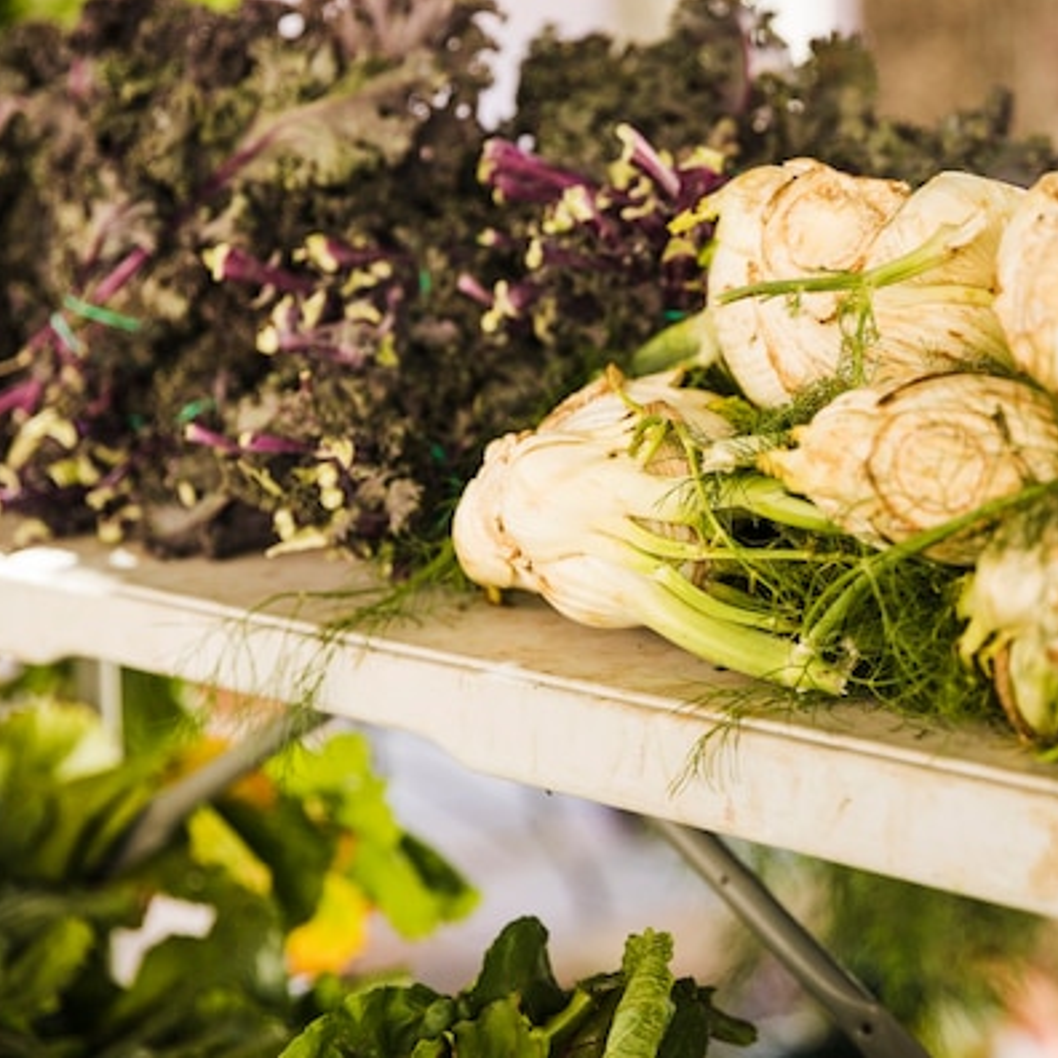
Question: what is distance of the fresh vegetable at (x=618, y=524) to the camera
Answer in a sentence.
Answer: The camera is 1.30m from the fresh vegetable at (x=618, y=524).

